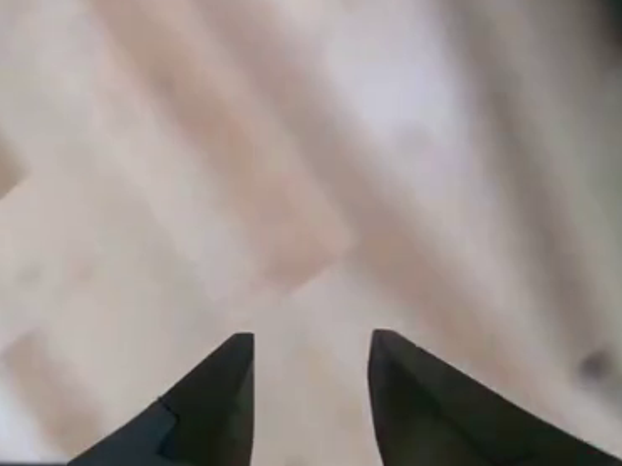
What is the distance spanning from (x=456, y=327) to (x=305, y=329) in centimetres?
8.2

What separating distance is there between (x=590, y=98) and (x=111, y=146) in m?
0.245

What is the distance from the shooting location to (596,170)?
0.830ft

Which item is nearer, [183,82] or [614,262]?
[614,262]

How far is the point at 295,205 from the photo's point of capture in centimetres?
30.4

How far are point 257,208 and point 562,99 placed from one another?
15.7 centimetres

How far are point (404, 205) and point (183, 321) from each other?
14.1cm

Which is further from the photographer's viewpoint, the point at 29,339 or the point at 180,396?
the point at 29,339

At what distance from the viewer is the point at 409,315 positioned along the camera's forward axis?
30.1cm

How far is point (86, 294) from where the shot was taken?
1.017 ft

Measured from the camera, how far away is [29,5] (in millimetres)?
310

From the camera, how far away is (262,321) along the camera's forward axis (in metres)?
0.305

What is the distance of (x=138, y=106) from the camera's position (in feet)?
1.009

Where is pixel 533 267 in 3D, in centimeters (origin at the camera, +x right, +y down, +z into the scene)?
(11.7, 1.9, 29.8)

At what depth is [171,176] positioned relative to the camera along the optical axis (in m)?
0.307

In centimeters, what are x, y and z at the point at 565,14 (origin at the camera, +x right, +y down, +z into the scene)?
(11.0, -9.5, 25.2)

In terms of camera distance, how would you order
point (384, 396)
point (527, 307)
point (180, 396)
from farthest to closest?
point (527, 307)
point (384, 396)
point (180, 396)

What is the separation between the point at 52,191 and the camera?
12.22 inches

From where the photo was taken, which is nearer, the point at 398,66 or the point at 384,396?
the point at 384,396

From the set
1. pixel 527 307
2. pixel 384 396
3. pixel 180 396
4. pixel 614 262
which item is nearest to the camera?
pixel 180 396

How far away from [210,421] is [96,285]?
0.269m

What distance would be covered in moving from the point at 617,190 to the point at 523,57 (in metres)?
0.072

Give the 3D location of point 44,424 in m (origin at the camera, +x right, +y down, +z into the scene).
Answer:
(-0.164, 0.118, 0.312)
